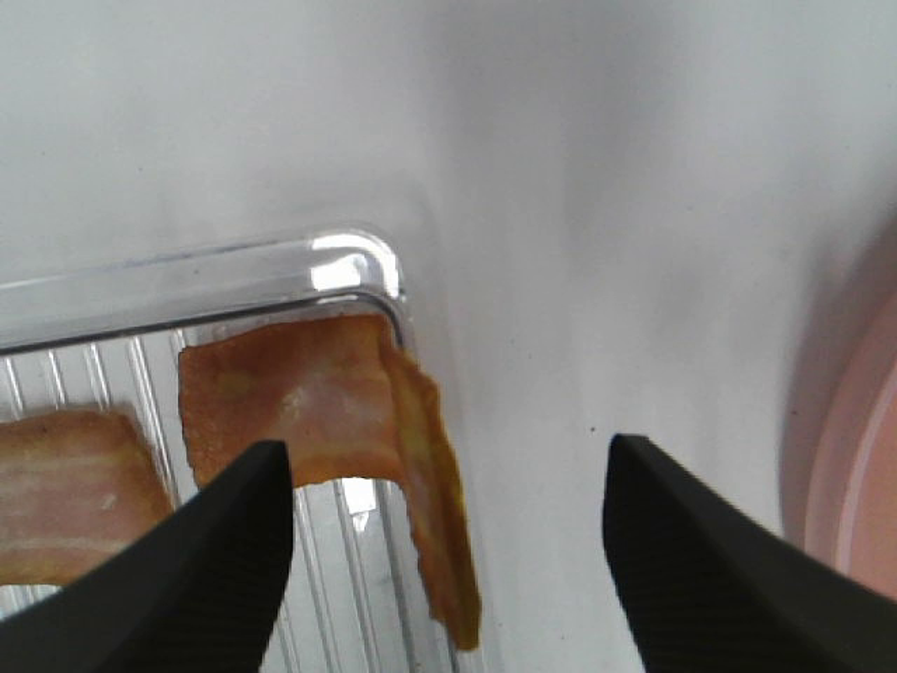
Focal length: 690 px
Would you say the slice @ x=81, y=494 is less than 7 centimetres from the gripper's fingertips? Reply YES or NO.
NO.
